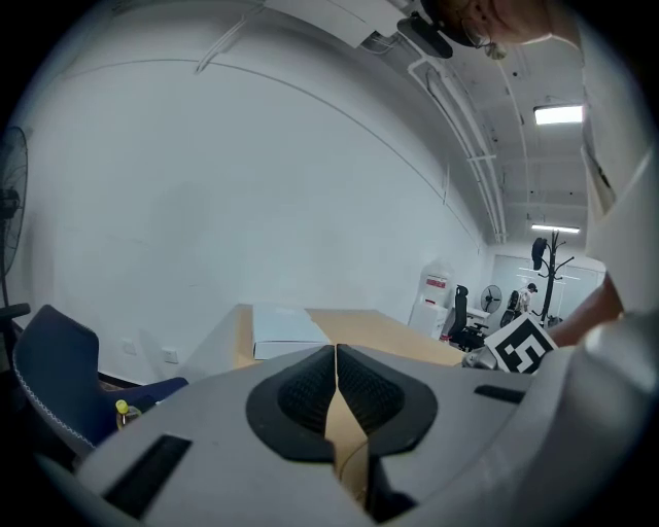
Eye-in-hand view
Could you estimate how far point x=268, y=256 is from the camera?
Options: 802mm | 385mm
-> 802mm
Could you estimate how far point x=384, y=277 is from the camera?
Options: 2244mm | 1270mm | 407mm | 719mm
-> 1270mm
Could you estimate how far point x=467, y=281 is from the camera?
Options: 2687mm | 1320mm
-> 2687mm
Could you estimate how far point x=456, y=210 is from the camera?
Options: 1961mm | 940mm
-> 1961mm
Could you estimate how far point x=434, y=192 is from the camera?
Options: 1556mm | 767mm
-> 1556mm
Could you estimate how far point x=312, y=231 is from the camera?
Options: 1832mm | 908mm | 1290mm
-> 908mm
